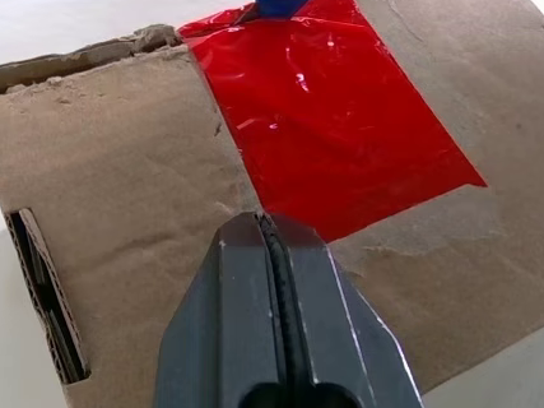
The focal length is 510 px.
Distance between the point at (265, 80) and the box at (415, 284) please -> ~0.060 metres.
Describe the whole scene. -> A dark grey gripper reaches in from the bottom over a worn piece of brown cardboard. Shiny red tape covers part of the cardboard, with a bit of something blue at the top edge. The cardboard has a slot cut in its left side and lies on a pale surface.
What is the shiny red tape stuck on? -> The red tape is stuck on the brown cardboard.
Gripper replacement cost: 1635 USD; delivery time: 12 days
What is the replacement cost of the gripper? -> 1635 USD
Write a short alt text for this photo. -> Gripper over taped cardboard
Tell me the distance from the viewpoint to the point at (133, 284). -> ~0.098 metres.
